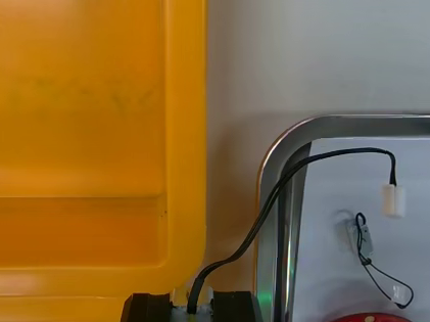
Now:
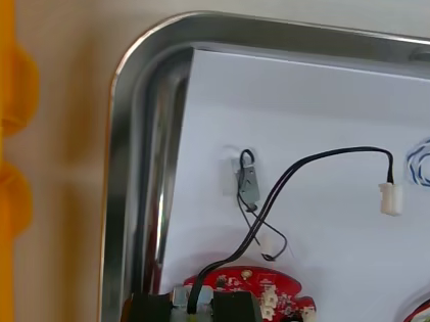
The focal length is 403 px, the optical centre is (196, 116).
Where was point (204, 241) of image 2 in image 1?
[327, 292]
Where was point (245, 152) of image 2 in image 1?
[358, 215]
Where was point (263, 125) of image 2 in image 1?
[371, 190]
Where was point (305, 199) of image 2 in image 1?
[412, 249]
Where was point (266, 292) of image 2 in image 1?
out of view
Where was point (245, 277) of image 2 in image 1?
out of view
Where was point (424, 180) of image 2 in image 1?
out of view
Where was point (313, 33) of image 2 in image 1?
[414, 120]
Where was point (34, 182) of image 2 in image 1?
hidden
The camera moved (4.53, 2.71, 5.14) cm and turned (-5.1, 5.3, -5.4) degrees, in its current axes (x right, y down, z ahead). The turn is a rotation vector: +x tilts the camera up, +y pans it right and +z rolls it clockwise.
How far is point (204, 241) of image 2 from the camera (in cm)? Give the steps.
Same point in image 1: (327, 292)
Lens distortion: small
Without the rotation = (327, 292) rotated by (5.1, -5.3, 5.4) degrees = (269, 256)
Disparity in x = 269 - 204 = 65 px
Pixels from centre = 269 - 196 = 73 px
Depth = (focal length * move right - pixels from centre * move ahead) / disparity = (403 * 4.53 - 73 * 5.14) / 65 = (1825.59 - 375.22) / 65 = 1450.37 / 65 = 22.3 cm
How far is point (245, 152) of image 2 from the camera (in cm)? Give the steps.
Same point in image 1: (358, 215)
Lens distortion: small
Without the rotation = (358, 215) rotated by (5.1, -5.3, 5.4) degrees = (306, 188)
Disparity in x = 306 - 245 = 61 px
Pixels from centre = 306 - 196 = 110 px
Depth = (focal length * move right - pixels from centre * move ahead) / disparity = (403 * 4.53 - 110 * 5.14) / 61 = (1825.59 - 565.4) / 61 = 1260.19 / 61 = 20.7 cm
